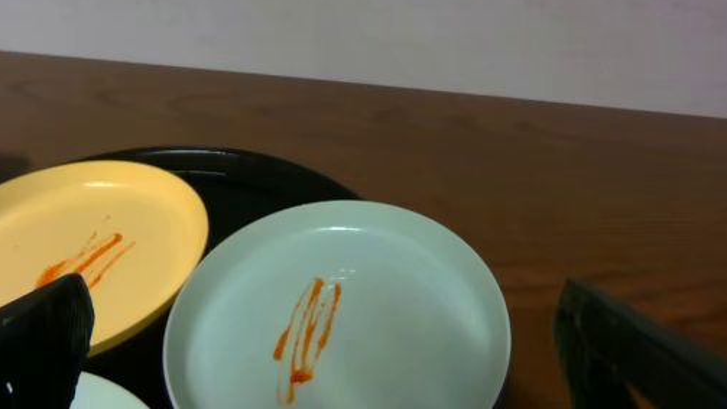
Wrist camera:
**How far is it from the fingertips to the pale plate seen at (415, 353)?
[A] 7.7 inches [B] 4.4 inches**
[A] 7.7 inches

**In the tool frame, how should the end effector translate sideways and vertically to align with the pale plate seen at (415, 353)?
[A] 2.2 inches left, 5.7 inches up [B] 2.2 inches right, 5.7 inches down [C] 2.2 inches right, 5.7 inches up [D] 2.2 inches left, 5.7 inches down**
[B] 2.2 inches right, 5.7 inches down

